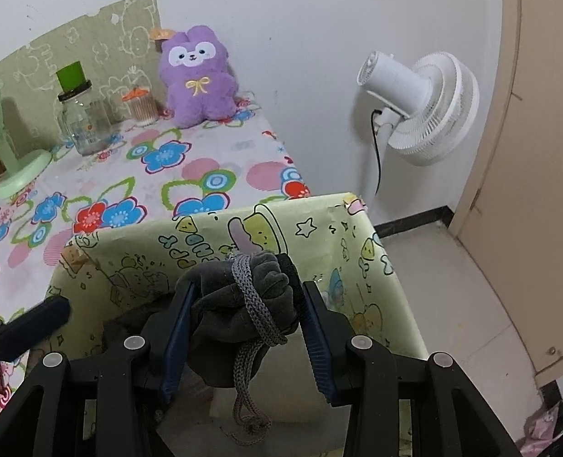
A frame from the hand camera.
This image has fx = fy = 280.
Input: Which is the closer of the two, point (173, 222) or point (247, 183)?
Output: point (173, 222)
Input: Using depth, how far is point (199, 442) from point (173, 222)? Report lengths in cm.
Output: 14.9 centimeters
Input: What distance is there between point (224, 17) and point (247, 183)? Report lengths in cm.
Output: 41.0 centimeters
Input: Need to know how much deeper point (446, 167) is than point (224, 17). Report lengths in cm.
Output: 49.5 centimeters
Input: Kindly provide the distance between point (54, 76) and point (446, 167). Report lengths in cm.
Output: 128.5 centimeters
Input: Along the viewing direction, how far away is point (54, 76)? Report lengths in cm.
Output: 40.4 centimeters
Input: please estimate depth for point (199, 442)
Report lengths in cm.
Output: 14.1 centimeters
